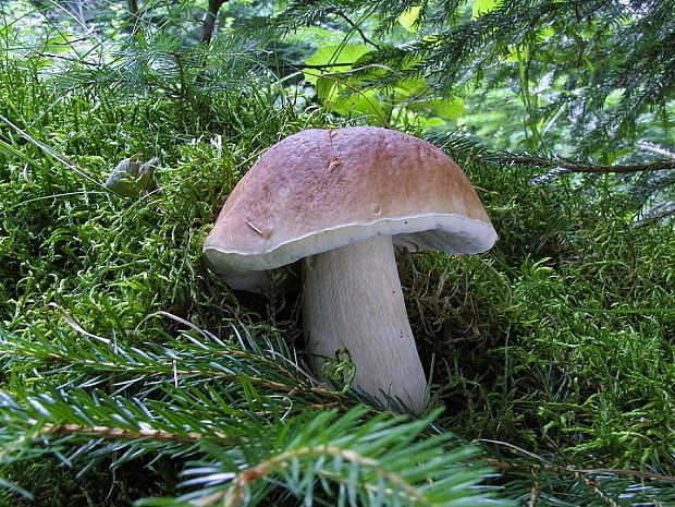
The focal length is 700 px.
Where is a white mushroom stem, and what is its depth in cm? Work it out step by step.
Position in the image: (364, 318)
Edges: (331, 251), (418, 412)
Span in pixels = sqrt((418 - 331)^2 + (412 - 251)^2) = 183 px
True span ≈ 9.5 cm
Depth = focal length * true span / span in pixels = 700 * 9.5 / 183 = 36.3 cm
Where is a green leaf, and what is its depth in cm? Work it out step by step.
Position in the image: (333, 58)
Edges: (304, 73), (367, 46)
Span in pixels = sqrt((367 - 304)^2 + (73 - 46)^2) = 69 px
True span ≈ 6.0 cm
Depth = focal length * true span / span in pixels = 700 * 6.0 / 69 = 60.9 cm
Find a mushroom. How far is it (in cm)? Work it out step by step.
Position in the image: (350, 240)
Edges: (299, 133), (421, 410)
Span in pixels = sqrt((421 - 299)^2 + (410 - 133)^2) = 303 px
True span ≈ 13.9 cm
Depth = focal length * true span / span in pixels = 700 * 13.9 / 303 = 32.1 cm
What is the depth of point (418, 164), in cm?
31.9
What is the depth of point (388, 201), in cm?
30.3
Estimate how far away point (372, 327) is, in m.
0.365
